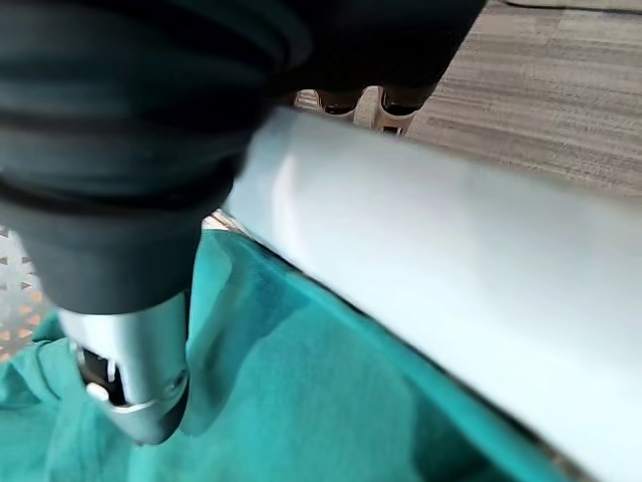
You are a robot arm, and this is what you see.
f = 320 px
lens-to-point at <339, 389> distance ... 0.09 m.
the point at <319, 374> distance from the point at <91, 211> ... 0.07 m.
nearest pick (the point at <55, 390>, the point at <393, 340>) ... The point at <393, 340>.
